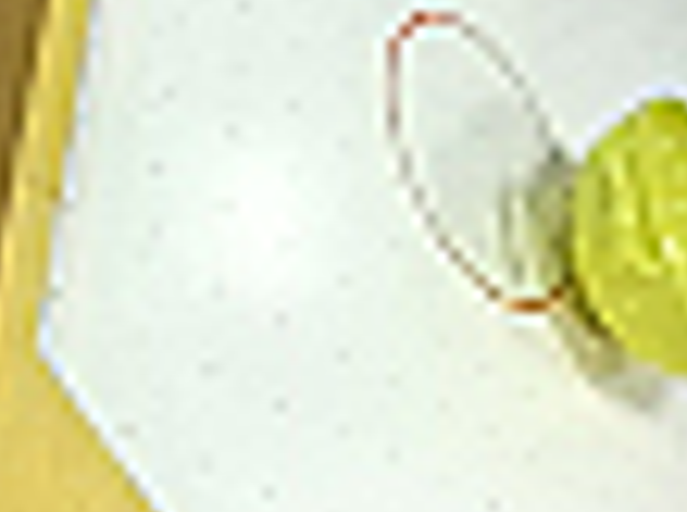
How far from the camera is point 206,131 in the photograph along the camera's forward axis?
0.333 meters

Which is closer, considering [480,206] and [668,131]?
[480,206]

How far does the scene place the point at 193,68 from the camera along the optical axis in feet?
1.112

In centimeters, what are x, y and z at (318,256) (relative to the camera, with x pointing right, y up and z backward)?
(-0.8, 0.0, -35.5)

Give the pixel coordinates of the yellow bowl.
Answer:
[680,243]

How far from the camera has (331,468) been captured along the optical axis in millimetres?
326

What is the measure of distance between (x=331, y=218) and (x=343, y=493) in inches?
3.57

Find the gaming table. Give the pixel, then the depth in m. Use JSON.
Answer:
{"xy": [256, 355], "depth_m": 0.317}

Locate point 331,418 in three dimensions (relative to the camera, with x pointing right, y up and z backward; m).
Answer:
(-0.004, -0.048, -0.333)

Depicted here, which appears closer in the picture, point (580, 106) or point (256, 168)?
point (256, 168)

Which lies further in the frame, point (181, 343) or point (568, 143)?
point (568, 143)

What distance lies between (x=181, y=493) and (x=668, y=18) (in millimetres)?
509

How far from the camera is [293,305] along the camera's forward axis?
1.107 feet

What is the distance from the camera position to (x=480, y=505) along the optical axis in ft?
1.242

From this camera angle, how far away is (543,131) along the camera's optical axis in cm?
51.0

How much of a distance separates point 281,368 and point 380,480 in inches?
1.94

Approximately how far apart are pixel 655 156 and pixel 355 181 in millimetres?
179

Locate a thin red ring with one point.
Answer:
(468, 168)

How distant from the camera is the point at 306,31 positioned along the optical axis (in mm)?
392

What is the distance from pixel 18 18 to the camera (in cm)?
28.6
